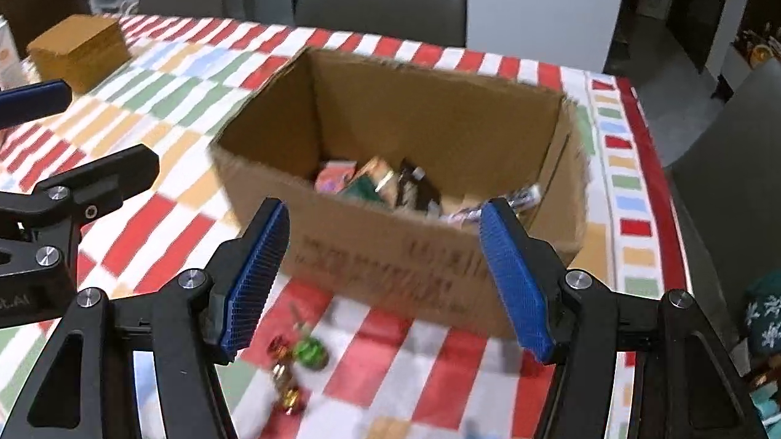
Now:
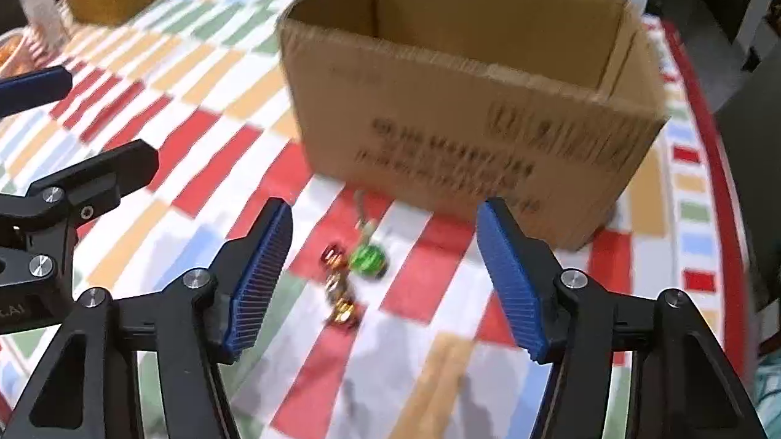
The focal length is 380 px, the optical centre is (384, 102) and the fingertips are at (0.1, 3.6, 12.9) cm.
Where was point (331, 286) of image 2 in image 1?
[277, 374]
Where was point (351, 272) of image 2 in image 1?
[295, 362]
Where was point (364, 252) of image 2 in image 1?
[306, 345]
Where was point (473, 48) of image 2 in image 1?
[411, 146]
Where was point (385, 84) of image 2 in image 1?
[308, 212]
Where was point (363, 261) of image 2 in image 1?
[306, 353]
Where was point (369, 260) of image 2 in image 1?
[311, 352]
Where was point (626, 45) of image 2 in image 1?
[561, 144]
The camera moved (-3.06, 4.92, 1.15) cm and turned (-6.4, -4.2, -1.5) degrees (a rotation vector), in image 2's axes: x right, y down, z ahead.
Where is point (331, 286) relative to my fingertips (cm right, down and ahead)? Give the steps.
Same point in image 1: (277, 374)
Lens distortion: too large to triangulate
Depth by eye ≈ 22.9 cm
Right of the camera ≈ -3.5 cm
Down from the camera ≈ 12.2 cm
From the fingertips = (right, down, depth) - fingertips = (-3.5, 12.2, 22.9) - (0.1, 3.6, 12.9) = (-3.6, 8.6, 10.0) cm
Between the fingers? no
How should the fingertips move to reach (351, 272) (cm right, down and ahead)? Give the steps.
Same point in image 1: (295, 362)
Lens distortion: too large to triangulate
Depth by eye ≈ 25.1 cm
Right of the camera ≈ -2.3 cm
Down from the camera ≈ 12.1 cm
From the fingertips = (right, down, depth) - fingertips = (-2.3, 12.1, 25.1) - (0.1, 3.6, 12.9) = (-2.4, 8.5, 12.2) cm
Between the fingers? no
